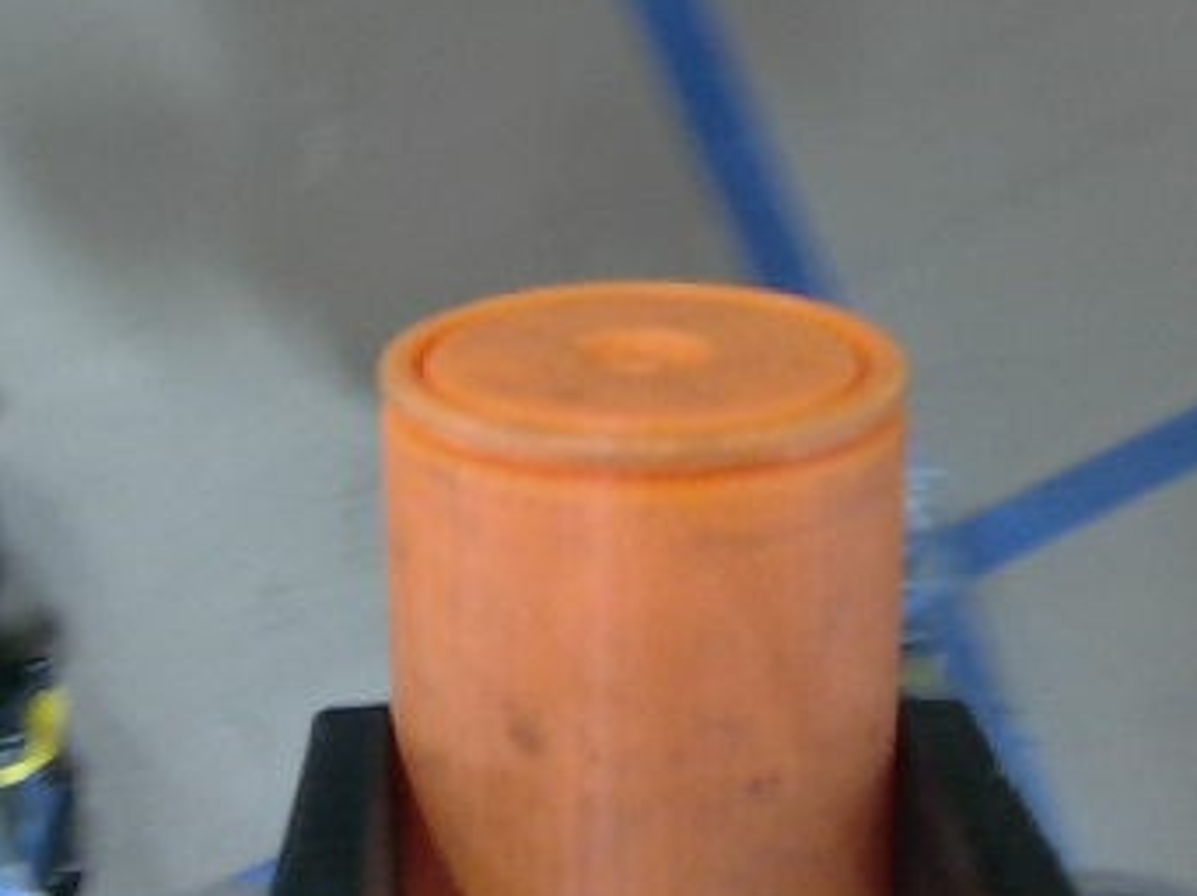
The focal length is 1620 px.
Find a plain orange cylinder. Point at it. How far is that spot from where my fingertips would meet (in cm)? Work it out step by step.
Where the fingertips would meet: at (636, 798), depth ≈ 16.0 cm
Plain orange cylinder: at (645, 474), depth ≈ 12.2 cm
Forward = object depth - fingertip depth = 12.2 - 16.0 = -3.8 cm
Right of the fingertips ≈ -0.2 cm
Down from the fingertips ≈ -3.8 cm
Total distance = √(forward² + right² + down²) = √((-3.8)² + (-0.2)² + (-3.8)²) = 5.4 cm
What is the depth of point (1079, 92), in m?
0.24
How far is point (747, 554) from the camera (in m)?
0.12
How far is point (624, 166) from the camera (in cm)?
23.7
